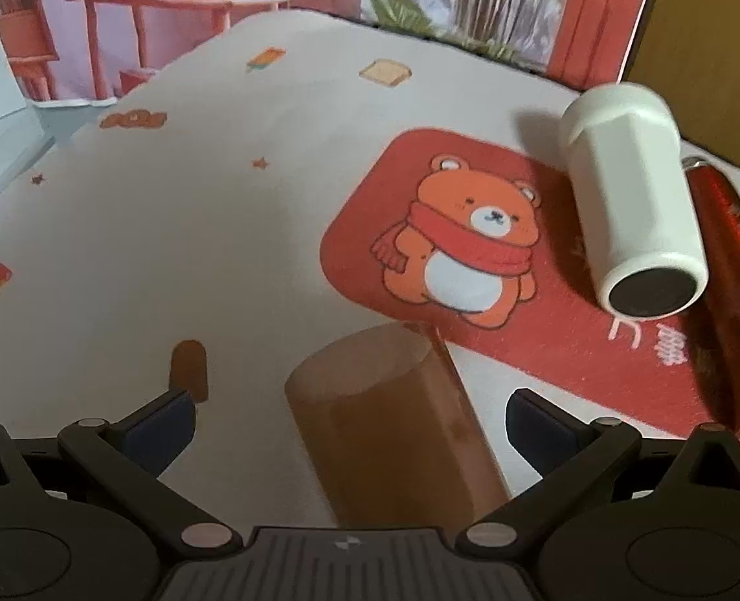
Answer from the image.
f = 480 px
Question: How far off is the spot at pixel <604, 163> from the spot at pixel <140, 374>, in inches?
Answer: Roughly 10.8 inches.

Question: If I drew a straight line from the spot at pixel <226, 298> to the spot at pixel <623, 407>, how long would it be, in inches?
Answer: Roughly 8.7 inches.

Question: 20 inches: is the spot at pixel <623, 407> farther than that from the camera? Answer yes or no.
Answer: No.

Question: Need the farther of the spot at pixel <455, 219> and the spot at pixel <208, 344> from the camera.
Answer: The spot at pixel <455, 219>.

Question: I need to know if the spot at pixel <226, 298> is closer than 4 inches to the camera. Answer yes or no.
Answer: No.

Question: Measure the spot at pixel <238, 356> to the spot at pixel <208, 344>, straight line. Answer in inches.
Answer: Roughly 0.7 inches.

